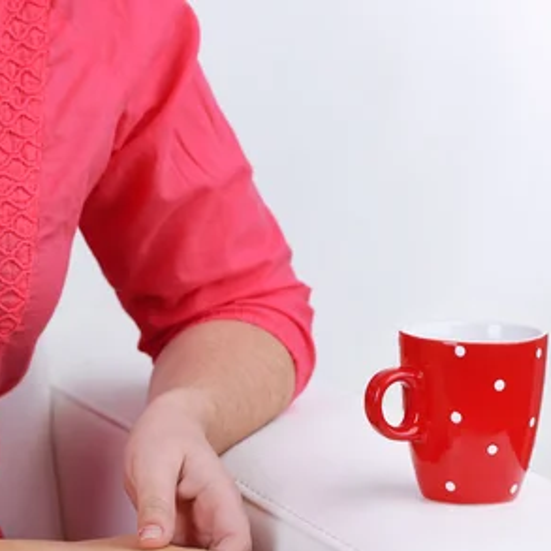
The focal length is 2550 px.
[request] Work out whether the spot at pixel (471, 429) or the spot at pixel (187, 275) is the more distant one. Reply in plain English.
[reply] Comparing how far the spot at pixel (471, 429) and the spot at pixel (187, 275) are from the camera, the farther is the spot at pixel (187, 275).
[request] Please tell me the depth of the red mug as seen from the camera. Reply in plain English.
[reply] The range from the camera to the red mug is 1.41 m.
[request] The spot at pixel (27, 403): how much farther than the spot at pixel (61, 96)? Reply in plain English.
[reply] The depth gap between the spot at pixel (61, 96) and the farther spot at pixel (27, 403) is 0.24 m.
